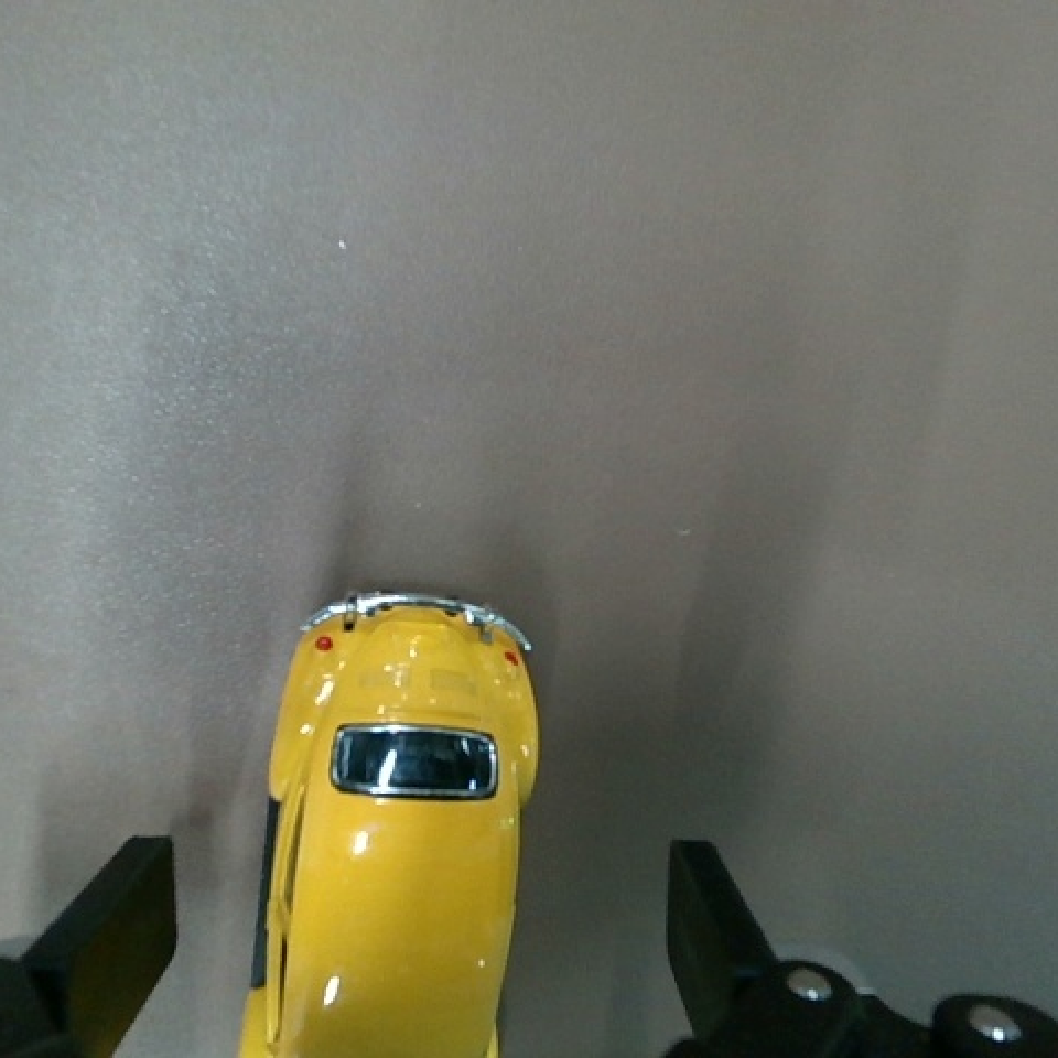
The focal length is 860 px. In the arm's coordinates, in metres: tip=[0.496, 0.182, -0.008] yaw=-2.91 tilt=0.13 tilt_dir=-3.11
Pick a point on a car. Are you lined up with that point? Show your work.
Car: pixel (419, 944)
Where the gripper would land: (424, 861)
Offset right in the picture ≈ -0.003 m
Offset up in the picture ≈ 0.006 m (measured in the arm's xy plane; from this camera angle, the point appears below the landing spot)
Picture right, in the arm's axes = (cos(yaw), sin(yaw)) = (cos(-2.91), sin(-2.91)) = (-0.973, -0.230)
Picture up, in the arm's axes = (-sin(yaw), cos(yaw)) = (0.230, -0.973)
Move = offset right × picture right + offset up × picture up = -0.003 × (-0.973, -0.230) + 0.006 × (0.230, -0.973) = (0.004, -0.005) m
Target = tip + move = (0.496, 0.182) + (0.004, -0.005) = (0.500, 0.177) m
Length of the move = √(0.004² + (-0.005)²) = 0.006 m
Lined up (within 0.02 m)? 0.006 < 0.02, so yes
